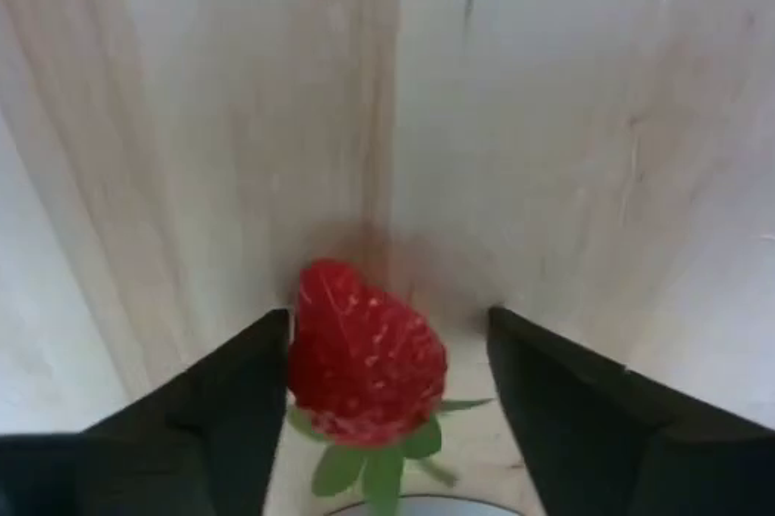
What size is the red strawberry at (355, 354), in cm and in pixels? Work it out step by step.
Physical size ≈ 3.1 cm
Endpoints: (292, 345), (447, 367)
Apparent size = √((447 − 292)² + (367 − 345)²) = 157 px
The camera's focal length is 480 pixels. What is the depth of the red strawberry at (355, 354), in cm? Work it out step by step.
Depth = focal length × physical size / apparent size = 480 × 3.1 / 157 = 9.5 cm
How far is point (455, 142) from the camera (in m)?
0.082
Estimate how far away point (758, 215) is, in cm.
8.6
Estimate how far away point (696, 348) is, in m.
0.104
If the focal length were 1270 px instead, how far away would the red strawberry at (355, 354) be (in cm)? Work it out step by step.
Depth = focal length × physical size / apparent size = 1270 × 3.1 / 157 = 25.1 cm
